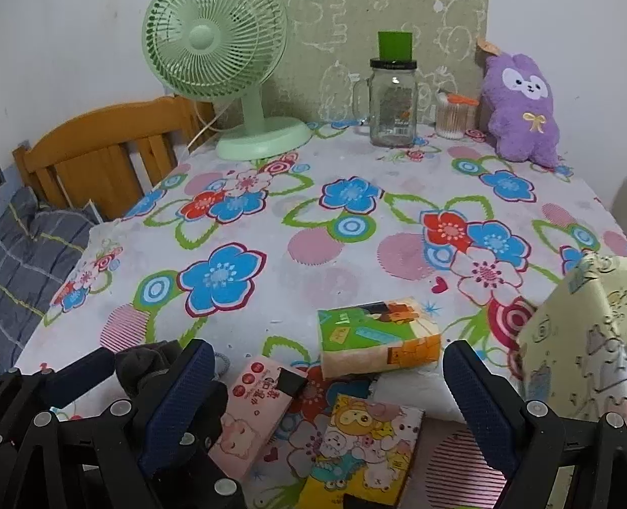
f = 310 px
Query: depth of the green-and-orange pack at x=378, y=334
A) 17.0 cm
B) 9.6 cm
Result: A) 17.0 cm
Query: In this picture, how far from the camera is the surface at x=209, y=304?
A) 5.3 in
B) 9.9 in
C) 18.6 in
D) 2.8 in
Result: B) 9.9 in
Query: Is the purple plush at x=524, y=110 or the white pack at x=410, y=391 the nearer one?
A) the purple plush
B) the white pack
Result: B) the white pack
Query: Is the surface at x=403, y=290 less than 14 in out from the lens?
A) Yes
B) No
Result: A) Yes
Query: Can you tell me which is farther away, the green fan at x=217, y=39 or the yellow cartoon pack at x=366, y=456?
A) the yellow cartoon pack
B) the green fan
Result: B) the green fan
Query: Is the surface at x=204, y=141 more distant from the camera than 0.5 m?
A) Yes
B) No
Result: A) Yes
